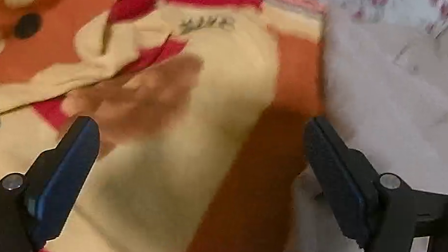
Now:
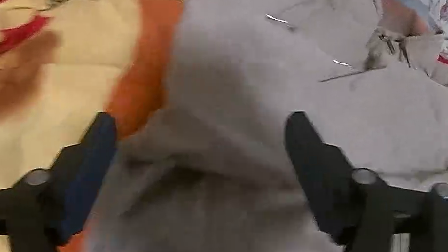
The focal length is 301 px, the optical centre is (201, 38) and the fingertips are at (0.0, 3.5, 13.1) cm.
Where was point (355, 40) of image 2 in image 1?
out of view
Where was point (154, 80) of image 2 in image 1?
[295, 114]
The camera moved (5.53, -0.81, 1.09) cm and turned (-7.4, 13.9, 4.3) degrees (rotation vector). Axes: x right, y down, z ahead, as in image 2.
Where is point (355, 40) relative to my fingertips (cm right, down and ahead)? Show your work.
Same point in image 1: out of view, so can't triangulate
Depth by eye ≈ 30.0 cm
Right of the camera ≈ 16.9 cm
Down from the camera ≈ 0.2 cm
From the fingertips = (right, down, depth) - fingertips = (16.9, 0.2, 30.0) - (0.0, 3.5, 13.1) = (16.9, -3.3, 16.9) cm
Between the fingers? no
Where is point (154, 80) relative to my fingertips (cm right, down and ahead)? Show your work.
Same point in image 1: (295, 114)
Lens distortion: too large to triangulate
Depth by eye ≈ 21.9 cm
Right of the camera ≈ -3.5 cm
Down from the camera ≈ 3.2 cm
From the fingertips = (right, down, depth) - fingertips = (-3.5, 3.2, 21.9) - (0.0, 3.5, 13.1) = (-3.5, -0.3, 8.8) cm
Between the fingers? no
